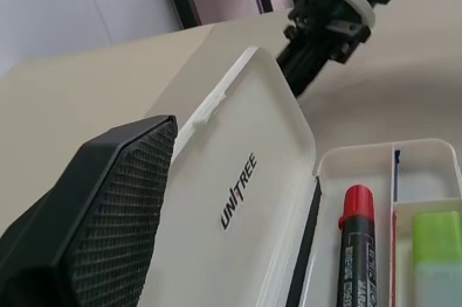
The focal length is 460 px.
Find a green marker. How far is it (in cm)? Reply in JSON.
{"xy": [443, 302], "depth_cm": 19.7}
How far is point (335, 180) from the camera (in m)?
0.301
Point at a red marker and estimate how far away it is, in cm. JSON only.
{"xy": [357, 291], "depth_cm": 20.5}
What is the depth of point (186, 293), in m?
0.171
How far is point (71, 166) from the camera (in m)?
0.071
